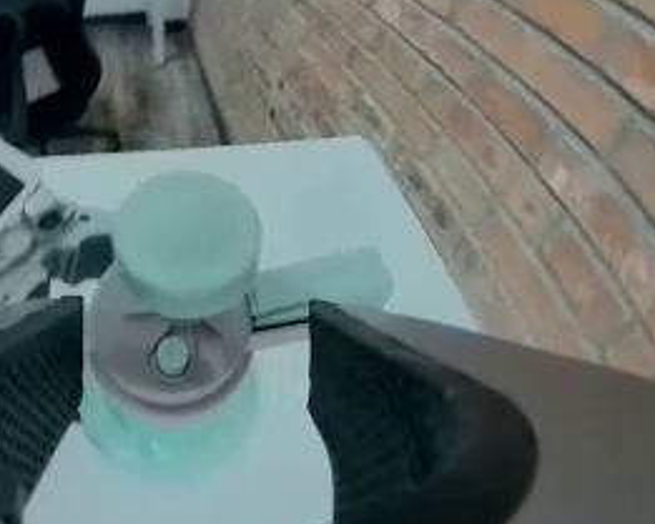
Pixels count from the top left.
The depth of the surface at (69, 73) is 82.0 centimetres.
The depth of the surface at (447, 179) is 51.1 centimetres.
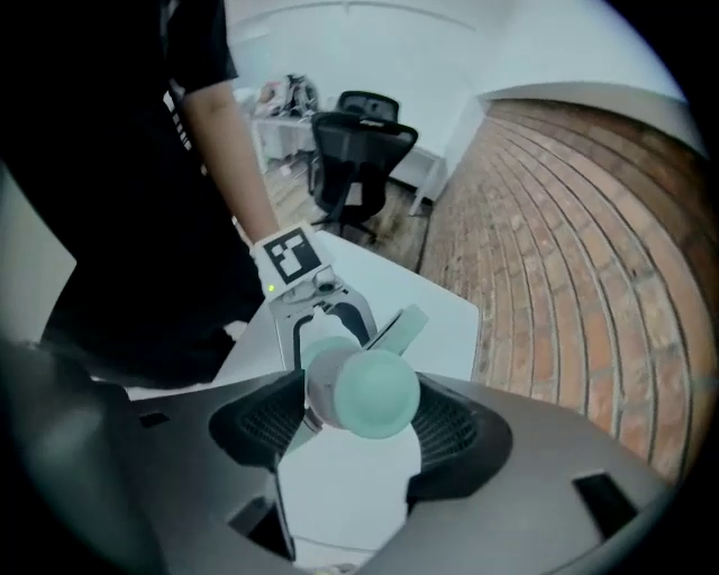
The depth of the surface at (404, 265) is 142.9 centimetres.
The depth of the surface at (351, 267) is 47.6 centimetres.
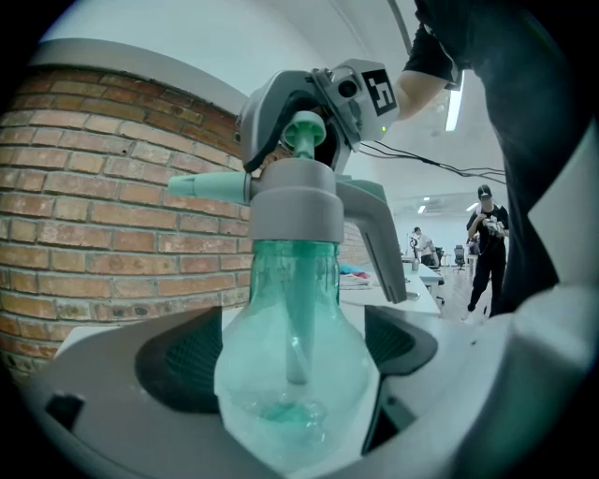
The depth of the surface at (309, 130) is 9.0 centimetres.
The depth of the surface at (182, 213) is 31.9 centimetres.
